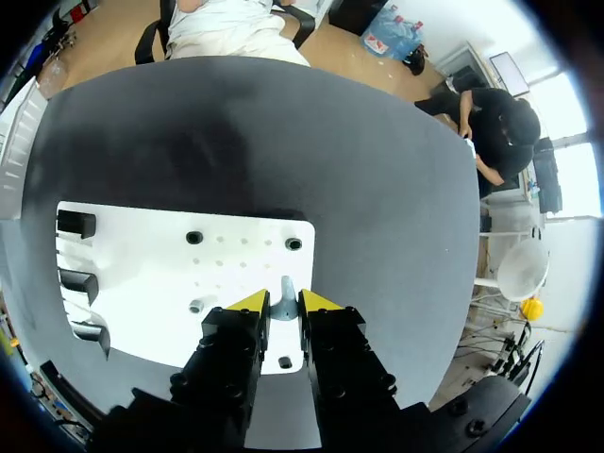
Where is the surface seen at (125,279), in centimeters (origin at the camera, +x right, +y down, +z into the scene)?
(-15.4, 5.5, 13.1)

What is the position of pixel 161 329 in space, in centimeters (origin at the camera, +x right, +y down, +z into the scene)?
(-12.1, 10.3, 13.8)

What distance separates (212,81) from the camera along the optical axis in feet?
0.532

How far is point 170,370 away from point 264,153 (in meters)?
0.249

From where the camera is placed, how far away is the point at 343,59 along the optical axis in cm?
107.7

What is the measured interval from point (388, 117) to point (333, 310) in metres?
0.239

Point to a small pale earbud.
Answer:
(284, 293)

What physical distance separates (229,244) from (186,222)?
41 millimetres

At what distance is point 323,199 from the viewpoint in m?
0.184

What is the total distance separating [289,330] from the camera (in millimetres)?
166

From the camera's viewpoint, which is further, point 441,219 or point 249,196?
point 441,219

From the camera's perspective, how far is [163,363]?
0.135 metres

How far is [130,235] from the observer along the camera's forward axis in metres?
0.135

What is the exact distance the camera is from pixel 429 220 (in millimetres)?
221

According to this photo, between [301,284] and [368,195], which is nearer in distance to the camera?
[301,284]

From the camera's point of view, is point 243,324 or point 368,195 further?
point 368,195

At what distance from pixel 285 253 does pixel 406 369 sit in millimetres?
289

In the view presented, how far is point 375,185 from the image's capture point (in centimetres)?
19.9
